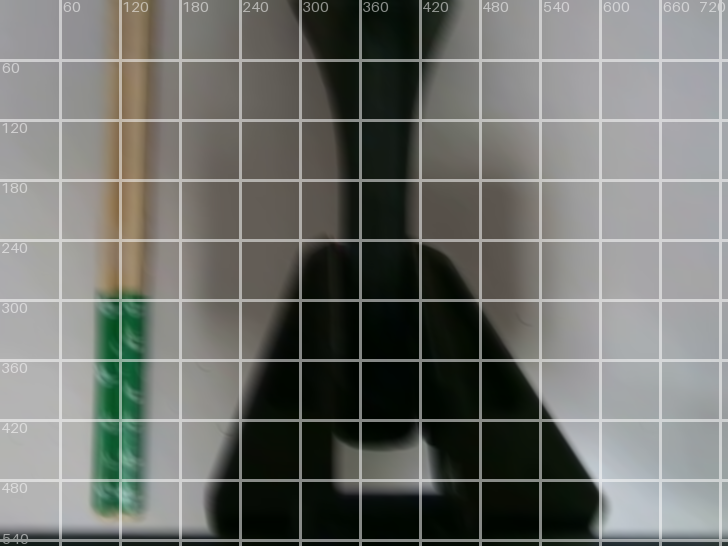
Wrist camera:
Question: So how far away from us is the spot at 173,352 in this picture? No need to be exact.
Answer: roughly 16 cm

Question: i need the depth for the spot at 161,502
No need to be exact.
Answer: roughly 16 cm

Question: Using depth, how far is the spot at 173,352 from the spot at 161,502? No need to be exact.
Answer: roughly 5 cm

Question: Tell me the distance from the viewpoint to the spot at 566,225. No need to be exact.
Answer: roughly 16 cm

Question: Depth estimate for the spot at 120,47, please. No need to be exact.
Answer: roughly 16 cm

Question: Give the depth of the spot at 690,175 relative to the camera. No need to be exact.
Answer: roughly 16 cm

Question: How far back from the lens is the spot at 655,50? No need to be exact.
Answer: roughly 16 cm

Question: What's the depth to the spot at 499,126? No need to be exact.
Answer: roughly 16 cm

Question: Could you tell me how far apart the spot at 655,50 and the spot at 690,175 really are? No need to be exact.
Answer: roughly 4 cm

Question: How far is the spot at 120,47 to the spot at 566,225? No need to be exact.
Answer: roughly 15 cm

